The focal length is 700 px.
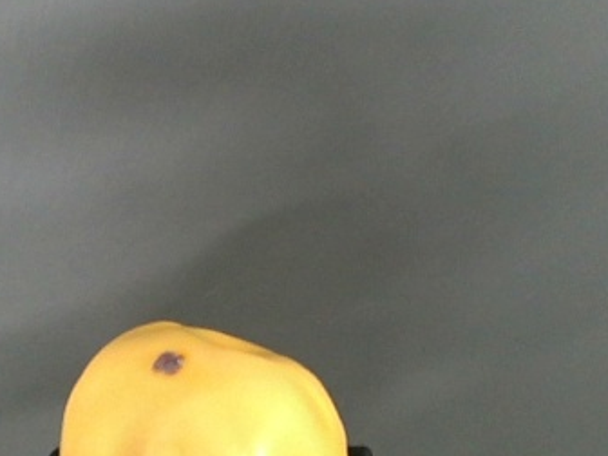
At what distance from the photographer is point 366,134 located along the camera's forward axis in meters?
0.221

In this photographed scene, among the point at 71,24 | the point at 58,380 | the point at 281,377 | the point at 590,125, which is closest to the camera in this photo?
the point at 281,377

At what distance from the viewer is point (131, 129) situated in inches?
7.86

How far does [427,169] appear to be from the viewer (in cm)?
23.1

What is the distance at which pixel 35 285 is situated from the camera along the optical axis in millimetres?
206

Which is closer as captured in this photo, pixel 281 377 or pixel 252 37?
pixel 281 377

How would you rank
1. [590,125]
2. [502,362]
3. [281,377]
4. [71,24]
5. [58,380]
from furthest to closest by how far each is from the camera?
[502,362]
[590,125]
[58,380]
[71,24]
[281,377]

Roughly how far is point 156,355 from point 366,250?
116 millimetres

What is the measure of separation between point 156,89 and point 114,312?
0.231 ft

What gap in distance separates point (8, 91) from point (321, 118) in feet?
0.296

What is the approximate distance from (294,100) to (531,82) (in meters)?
0.079

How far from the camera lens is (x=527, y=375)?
27.3 centimetres

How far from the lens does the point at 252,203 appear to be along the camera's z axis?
0.714 feet

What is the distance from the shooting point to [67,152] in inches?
7.74

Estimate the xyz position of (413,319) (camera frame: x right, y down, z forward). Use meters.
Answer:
(0.038, 0.032, 0.249)

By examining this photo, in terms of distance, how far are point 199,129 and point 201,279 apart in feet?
0.157

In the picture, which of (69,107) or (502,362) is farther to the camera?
(502,362)

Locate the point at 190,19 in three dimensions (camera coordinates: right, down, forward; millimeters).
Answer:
(-32, -58, 195)

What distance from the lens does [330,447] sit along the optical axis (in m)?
0.129

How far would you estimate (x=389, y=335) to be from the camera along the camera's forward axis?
9.80 inches

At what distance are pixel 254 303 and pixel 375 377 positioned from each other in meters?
0.056

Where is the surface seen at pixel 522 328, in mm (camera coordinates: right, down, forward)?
(80, 37, 264)

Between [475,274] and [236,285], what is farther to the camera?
[475,274]
